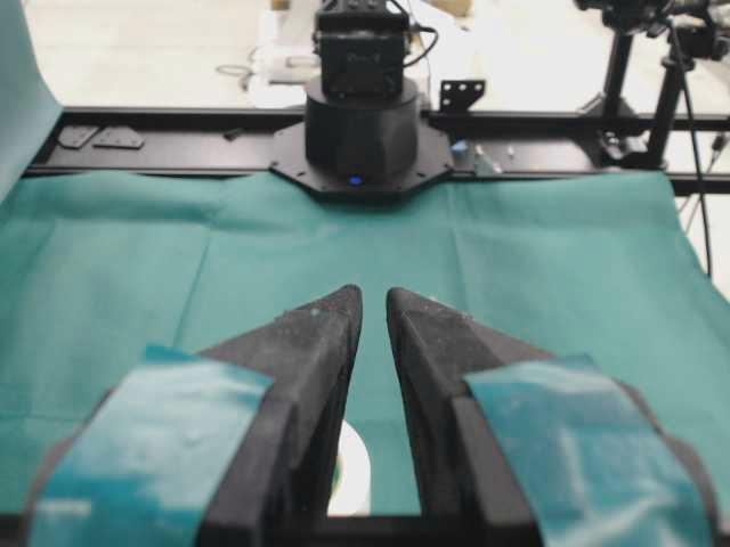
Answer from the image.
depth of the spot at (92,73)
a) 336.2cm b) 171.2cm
a)
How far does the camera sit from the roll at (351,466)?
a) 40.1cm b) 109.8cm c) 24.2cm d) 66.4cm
a)
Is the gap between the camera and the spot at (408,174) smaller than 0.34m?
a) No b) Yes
a)
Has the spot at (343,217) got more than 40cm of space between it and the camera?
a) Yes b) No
a)
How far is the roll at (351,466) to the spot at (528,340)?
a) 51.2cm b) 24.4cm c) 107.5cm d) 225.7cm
b)
